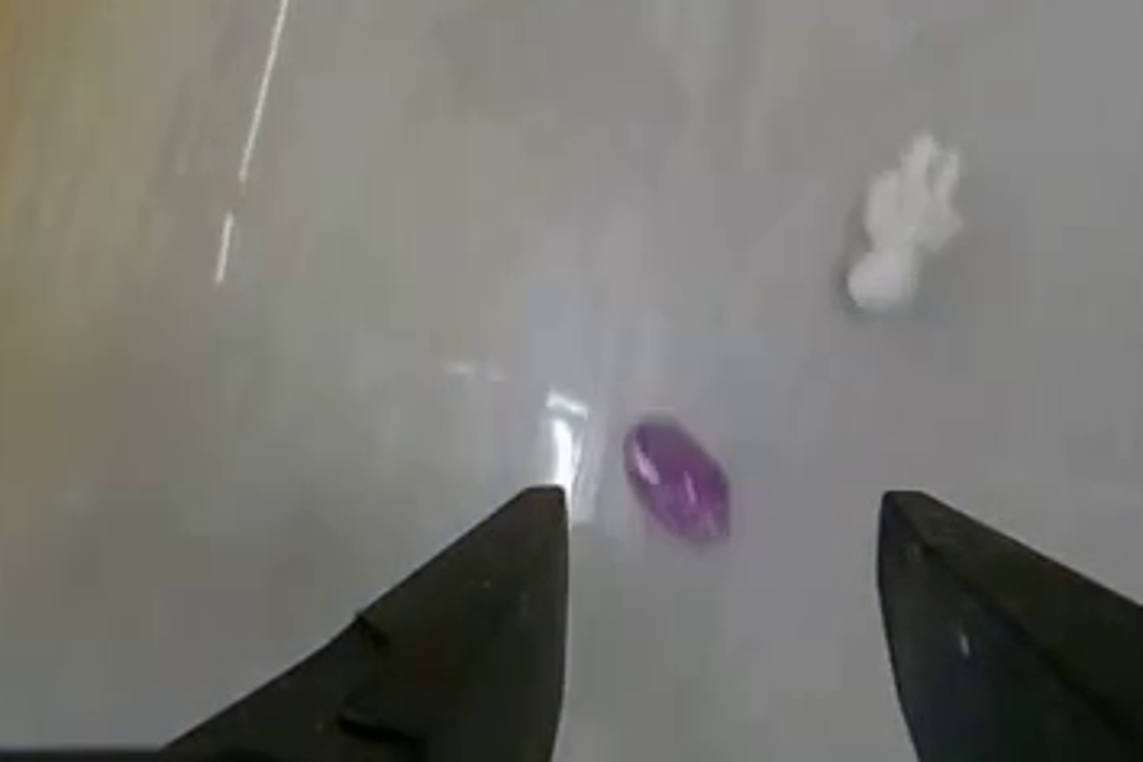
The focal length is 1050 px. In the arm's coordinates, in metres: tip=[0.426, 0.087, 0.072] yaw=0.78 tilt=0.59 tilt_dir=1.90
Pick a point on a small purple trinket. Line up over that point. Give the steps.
Small purple trinket: at (676, 476)
Where the gripper would land: (570, 537)
Error right in the image ≈ 0.019 m
Error up in the image ≈ 0.011 m
Image right, in the arm's axes = (cos(yaw), sin(yaw)) = (cos(0.78), sin(0.78)) = (0.711, 0.703)
Image up, in the arm's axes = (-sin(yaw), cos(yaw)) = (-0.703, 0.711)
Move = error right * image right + error up * image up = 0.019 * (0.711, 0.703) + 0.011 * (-0.703, 0.711) = (0.006, 0.021) m
Goal = tip + move = (0.426, 0.087) + (0.006, 0.021) = (0.432, 0.108) m
Length of the move = sqrt(0.006^2 + 0.021^2) = 0.022 m
Already lined up (within 0.02 m)? 0.022 >= 0.02, so no
